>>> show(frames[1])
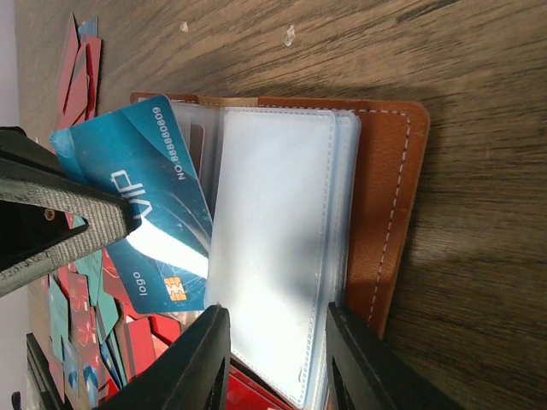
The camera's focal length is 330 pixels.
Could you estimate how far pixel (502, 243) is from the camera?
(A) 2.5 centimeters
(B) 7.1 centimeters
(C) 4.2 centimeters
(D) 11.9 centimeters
(B)

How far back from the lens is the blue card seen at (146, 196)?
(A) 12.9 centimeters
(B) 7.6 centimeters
(A)

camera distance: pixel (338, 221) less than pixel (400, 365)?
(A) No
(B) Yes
(A)

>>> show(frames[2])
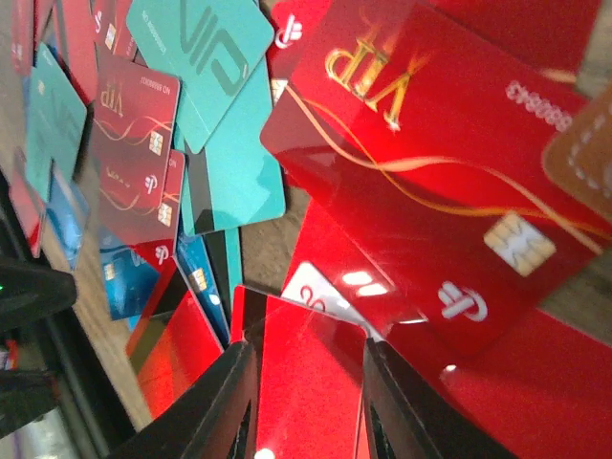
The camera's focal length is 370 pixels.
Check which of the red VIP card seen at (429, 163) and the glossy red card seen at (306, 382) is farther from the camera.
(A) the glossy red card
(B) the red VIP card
(A)

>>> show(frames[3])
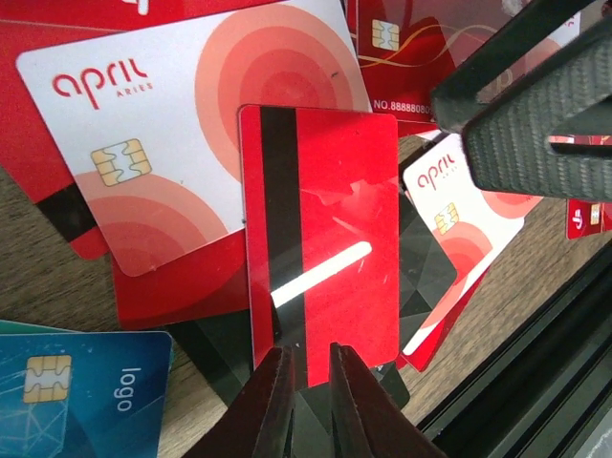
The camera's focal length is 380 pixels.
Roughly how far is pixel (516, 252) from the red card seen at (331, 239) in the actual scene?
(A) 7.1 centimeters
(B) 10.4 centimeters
(B)

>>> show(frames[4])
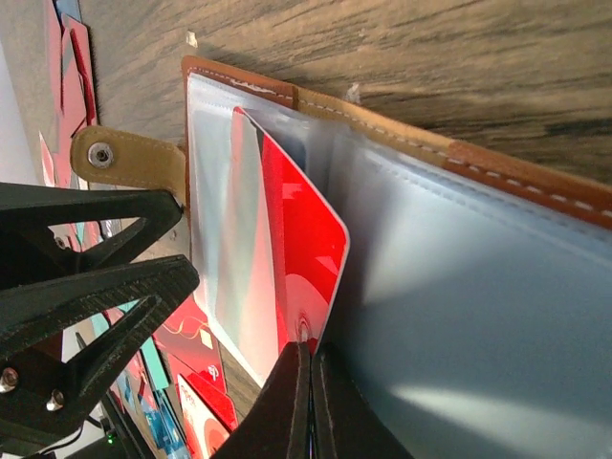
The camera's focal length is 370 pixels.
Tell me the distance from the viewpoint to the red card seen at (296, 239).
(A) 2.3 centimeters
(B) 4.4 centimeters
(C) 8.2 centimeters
(C)

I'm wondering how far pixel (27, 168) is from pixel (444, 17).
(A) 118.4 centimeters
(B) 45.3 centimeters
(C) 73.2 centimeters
(C)

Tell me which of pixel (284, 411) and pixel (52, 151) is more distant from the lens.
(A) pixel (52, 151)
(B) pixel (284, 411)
(A)

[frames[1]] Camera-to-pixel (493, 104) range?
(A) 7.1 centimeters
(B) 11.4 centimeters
(A)

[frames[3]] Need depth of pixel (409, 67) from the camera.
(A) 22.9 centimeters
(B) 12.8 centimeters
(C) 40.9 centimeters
(B)

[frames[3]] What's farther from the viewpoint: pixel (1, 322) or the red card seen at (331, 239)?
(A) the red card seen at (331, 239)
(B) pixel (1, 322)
(A)

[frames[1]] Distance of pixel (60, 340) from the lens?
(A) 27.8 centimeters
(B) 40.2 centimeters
(B)

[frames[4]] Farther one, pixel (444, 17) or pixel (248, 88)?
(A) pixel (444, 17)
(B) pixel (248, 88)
(B)

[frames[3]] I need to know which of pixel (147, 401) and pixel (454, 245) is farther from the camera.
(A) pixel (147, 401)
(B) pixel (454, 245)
(B)

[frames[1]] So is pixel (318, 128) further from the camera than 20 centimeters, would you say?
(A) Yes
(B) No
(B)

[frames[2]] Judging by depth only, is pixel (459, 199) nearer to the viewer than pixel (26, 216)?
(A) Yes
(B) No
(A)

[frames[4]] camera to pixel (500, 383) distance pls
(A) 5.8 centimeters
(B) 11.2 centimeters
(A)

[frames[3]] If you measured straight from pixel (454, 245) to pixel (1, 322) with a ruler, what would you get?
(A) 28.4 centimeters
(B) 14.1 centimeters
(B)

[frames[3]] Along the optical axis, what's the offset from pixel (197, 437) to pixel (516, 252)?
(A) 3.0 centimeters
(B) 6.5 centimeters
(B)

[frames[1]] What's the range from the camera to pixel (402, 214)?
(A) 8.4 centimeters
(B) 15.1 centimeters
(A)

